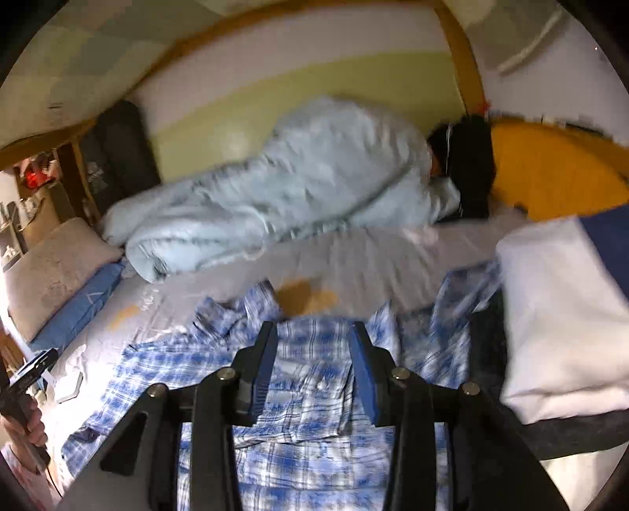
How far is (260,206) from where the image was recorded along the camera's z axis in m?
0.646

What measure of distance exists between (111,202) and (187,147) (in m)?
0.550

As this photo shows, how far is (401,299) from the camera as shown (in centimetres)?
37.2

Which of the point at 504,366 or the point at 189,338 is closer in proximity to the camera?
the point at 504,366

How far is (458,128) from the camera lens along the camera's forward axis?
601mm

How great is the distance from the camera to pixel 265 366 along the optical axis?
8.8 centimetres

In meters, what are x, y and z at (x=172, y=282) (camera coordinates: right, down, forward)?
(-0.446, 0.050, 0.682)

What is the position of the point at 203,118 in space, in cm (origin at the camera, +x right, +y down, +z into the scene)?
(-47.2, -64.5, 83.4)

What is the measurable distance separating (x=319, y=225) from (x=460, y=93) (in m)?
0.903

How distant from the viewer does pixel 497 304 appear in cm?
22.3

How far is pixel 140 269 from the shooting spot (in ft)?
2.334

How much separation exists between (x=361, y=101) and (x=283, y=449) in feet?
3.489

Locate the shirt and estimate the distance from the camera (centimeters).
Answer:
[299,377], 30.1 centimeters

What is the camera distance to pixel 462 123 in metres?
0.592

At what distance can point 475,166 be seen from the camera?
56.2 centimetres

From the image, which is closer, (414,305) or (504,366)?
(504,366)

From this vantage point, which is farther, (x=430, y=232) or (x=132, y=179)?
(x=132, y=179)

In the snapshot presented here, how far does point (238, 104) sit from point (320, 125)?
1.704 feet
